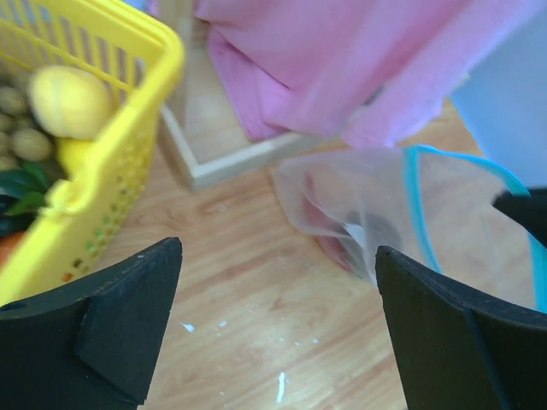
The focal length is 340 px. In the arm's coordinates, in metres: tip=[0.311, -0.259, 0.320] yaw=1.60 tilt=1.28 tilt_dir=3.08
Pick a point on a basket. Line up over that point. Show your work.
Basket: at (103, 38)
Going straight down, the gripper lands at: (212, 309)
Error right in the image: about -0.125 m
Error up in the image: about 0.183 m
Image right, in the arm's axes = (cos(yaw), sin(yaw)) = (cos(1.60), sin(1.60)) = (-0.029, 1.000)
Image up, in the arm's axes = (-sin(yaw), cos(yaw)) = (-1.000, -0.029)
Move = error right * image right + error up * image up = -0.125 * (-0.029, 1.000) + 0.183 * (-1.000, -0.029) = (-0.179, -0.130) m
New position = tip + move = (0.311, -0.259) + (-0.179, -0.130) = (0.132, -0.389) m
Distance to move = sqrt((-0.179)^2 + (-0.130)^2) = 0.221 m
Lined up already (within 0.02 m)? 0.221 >= 0.02, so no
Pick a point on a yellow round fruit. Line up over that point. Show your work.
Yellow round fruit: at (71, 102)
Going straight down, the gripper lands at: (212, 309)
Error right in the image: about -0.148 m
Error up in the image: about 0.143 m
Image right, in the arm's axes = (cos(yaw), sin(yaw)) = (cos(1.60), sin(1.60)) = (-0.029, 1.000)
Image up, in the arm's axes = (-sin(yaw), cos(yaw)) = (-1.000, -0.029)
Move = error right * image right + error up * image up = -0.148 * (-0.029, 1.000) + 0.143 * (-1.000, -0.029) = (-0.139, -0.152) m
New position = tip + move = (0.311, -0.259) + (-0.139, -0.152) = (0.172, -0.411) m
Distance to move = sqrt((-0.139)^2 + (-0.152)^2) = 0.206 m
Lined up already (within 0.02 m)? 0.206 >= 0.02, so no
